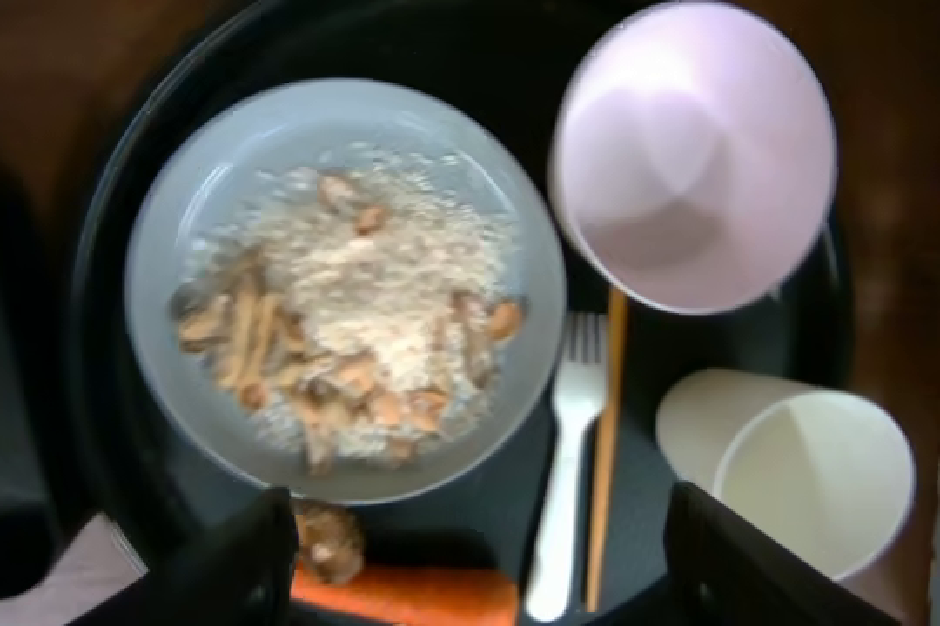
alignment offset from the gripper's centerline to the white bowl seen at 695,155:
Right 10.0 cm; up 2.2 cm
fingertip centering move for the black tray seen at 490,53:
Right 0.3 cm; up 6.6 cm
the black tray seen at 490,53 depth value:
26.0 cm
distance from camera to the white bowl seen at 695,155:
26.8 cm
